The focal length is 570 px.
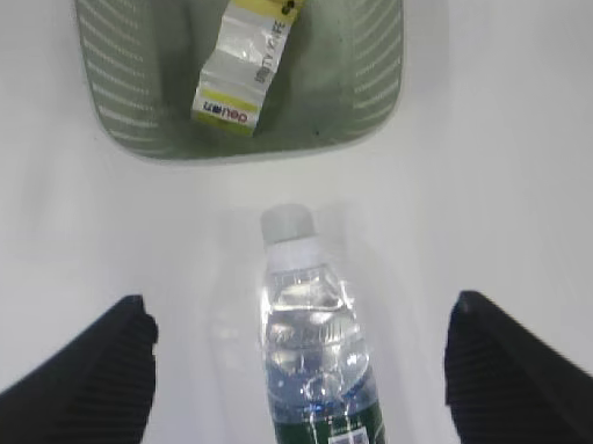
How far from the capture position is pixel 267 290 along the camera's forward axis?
353 millimetres

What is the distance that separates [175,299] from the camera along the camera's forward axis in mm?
351

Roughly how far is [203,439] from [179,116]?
0.20 metres

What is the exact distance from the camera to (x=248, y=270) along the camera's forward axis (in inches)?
13.89

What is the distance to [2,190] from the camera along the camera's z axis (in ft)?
1.15

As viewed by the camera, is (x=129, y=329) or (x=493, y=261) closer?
(x=129, y=329)

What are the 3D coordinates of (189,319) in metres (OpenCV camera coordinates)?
(-0.065, 0.059, 0.352)

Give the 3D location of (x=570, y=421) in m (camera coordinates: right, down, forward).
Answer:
(0.035, 0.025, 0.074)

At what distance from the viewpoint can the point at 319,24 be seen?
357mm

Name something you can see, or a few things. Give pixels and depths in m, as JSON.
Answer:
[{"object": "waste paper", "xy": [245, 38], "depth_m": 0.328}]

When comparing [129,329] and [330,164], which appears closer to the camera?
[129,329]

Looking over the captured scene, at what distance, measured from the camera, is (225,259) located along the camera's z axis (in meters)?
0.35

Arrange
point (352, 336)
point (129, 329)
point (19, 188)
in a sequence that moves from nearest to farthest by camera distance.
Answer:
1. point (129, 329)
2. point (352, 336)
3. point (19, 188)

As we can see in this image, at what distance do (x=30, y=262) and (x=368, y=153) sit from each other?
21.6 centimetres

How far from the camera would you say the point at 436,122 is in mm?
356

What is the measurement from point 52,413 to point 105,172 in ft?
0.96

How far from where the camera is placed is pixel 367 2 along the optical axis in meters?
0.33

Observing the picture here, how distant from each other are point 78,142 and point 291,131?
132 millimetres
